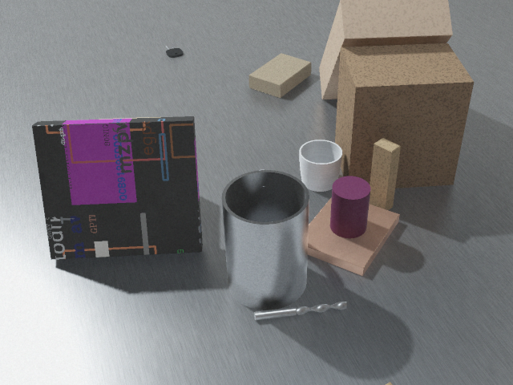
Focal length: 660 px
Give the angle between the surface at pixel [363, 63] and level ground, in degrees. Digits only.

0

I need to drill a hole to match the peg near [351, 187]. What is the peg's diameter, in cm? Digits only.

4

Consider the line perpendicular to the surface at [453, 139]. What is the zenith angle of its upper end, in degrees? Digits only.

90

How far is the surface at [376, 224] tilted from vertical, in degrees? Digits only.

90

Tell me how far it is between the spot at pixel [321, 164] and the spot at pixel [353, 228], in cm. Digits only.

9

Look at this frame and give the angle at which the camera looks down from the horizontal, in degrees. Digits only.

38

